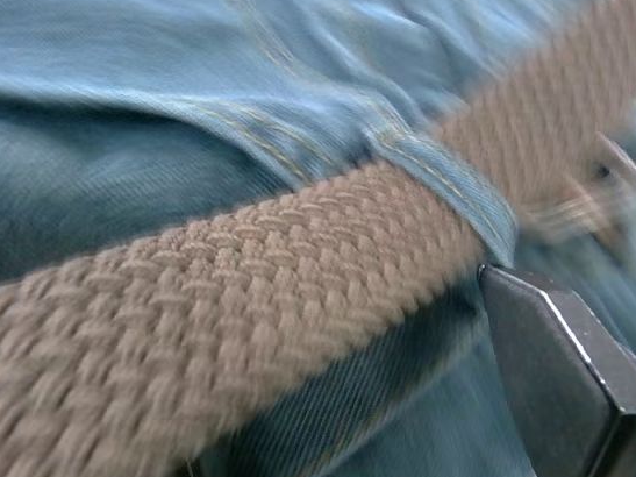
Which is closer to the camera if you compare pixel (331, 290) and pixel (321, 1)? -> pixel (331, 290)
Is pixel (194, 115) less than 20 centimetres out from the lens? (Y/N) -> Y
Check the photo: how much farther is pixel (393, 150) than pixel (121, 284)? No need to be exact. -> 4 centimetres
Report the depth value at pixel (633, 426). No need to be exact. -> 6 centimetres
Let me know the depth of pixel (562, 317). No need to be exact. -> 7 centimetres
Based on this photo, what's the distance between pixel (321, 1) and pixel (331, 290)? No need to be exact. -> 14 centimetres
